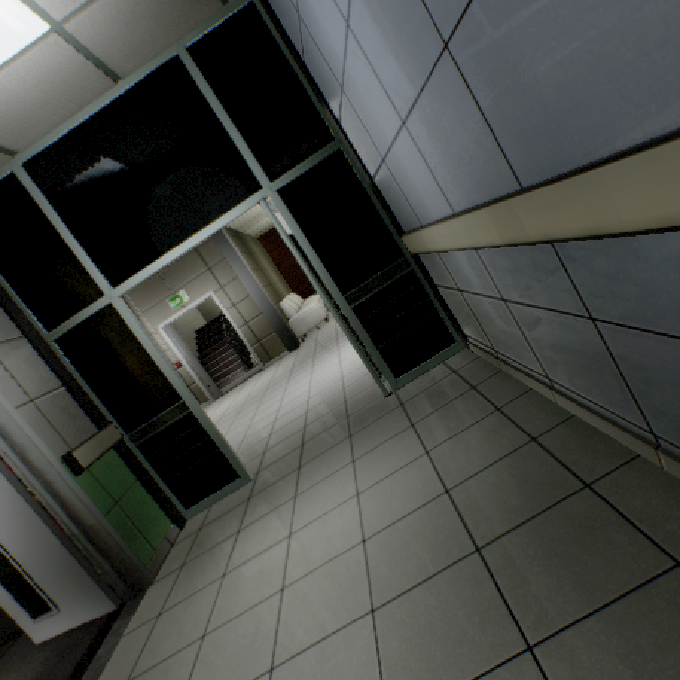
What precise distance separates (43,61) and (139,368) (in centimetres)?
228

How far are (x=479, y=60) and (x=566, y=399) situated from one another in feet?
5.32

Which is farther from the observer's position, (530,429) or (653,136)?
(530,429)

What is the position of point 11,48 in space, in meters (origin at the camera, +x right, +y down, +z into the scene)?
(-1.91, -1.69, 2.85)

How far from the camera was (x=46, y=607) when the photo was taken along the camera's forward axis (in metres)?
3.65

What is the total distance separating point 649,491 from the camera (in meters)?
1.65

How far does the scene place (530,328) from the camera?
2262 mm

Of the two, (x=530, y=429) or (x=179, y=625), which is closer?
(x=530, y=429)

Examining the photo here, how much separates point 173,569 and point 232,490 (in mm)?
913

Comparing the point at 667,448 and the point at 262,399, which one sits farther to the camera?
the point at 262,399

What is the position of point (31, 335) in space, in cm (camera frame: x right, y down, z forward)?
(-254, -3, 397)

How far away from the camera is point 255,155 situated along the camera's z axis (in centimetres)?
393

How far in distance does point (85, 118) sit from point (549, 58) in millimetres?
3880

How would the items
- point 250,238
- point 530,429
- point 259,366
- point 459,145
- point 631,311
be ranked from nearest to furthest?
point 631,311 → point 459,145 → point 530,429 → point 259,366 → point 250,238

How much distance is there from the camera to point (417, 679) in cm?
151

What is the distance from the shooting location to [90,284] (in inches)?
160

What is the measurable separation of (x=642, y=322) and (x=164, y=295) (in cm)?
1076

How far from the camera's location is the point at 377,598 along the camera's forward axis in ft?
6.44

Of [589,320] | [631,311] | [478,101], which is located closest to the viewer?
[631,311]

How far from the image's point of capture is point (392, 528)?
236cm

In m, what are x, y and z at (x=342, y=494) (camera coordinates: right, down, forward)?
(0.02, 0.99, 3.01)

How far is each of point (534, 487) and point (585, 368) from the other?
55cm

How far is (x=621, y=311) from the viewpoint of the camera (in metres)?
1.39
